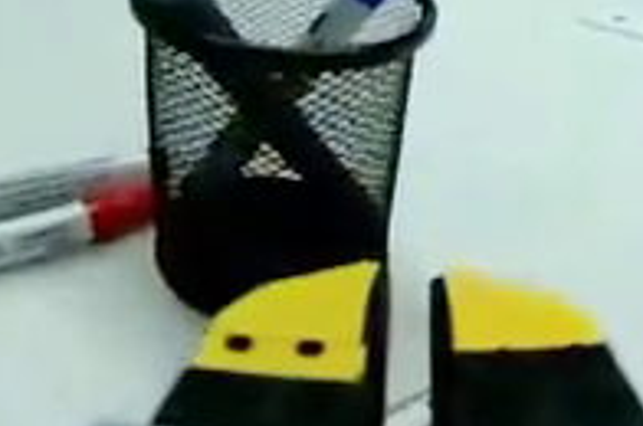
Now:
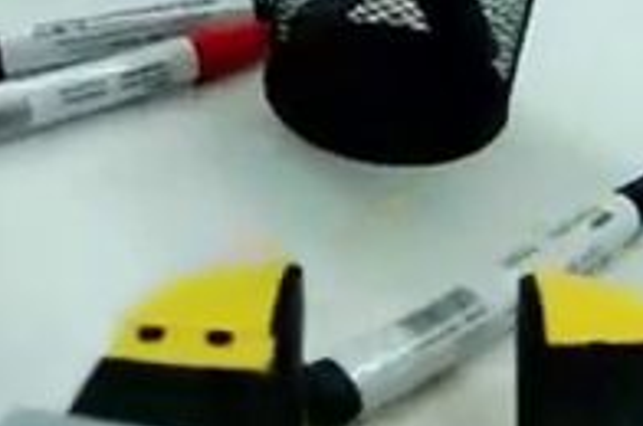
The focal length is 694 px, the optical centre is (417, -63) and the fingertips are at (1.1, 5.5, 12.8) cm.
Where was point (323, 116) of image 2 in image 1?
[204, 277]
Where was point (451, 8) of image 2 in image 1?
[323, 175]
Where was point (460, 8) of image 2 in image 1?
[332, 176]
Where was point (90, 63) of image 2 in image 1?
[1, 222]
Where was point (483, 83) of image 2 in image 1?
[362, 240]
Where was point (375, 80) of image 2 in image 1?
[263, 236]
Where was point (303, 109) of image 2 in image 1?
[186, 271]
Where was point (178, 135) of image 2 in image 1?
[75, 293]
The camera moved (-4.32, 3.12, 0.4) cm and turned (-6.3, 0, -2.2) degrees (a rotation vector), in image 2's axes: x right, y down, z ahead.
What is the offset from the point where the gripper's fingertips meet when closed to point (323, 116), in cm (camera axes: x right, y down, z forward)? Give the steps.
Match in image 1: (204, 277)
Lens distortion: too large to triangulate
Depth by eye ~ 18.9 cm
Right of the camera ~ -2.7 cm
Down from the camera ~ 5.0 cm
Offset = (right, down, depth) - fingertips = (-2.7, 5.0, 18.9) - (1.1, 5.5, 12.8) = (-3.8, -0.5, 6.1) cm
Would the fingertips close on that exact spot? no
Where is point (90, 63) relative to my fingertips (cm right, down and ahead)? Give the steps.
Match in image 1: (1, 222)
Lens distortion: too large to triangulate
Depth by eye ~ 18.3 cm
Right of the camera ~ -9.5 cm
Down from the camera ~ 3.7 cm
Offset = (right, down, depth) - fingertips = (-9.5, 3.7, 18.3) - (1.1, 5.5, 12.8) = (-10.6, -1.8, 5.5) cm
Would the fingertips close on that exact spot? no
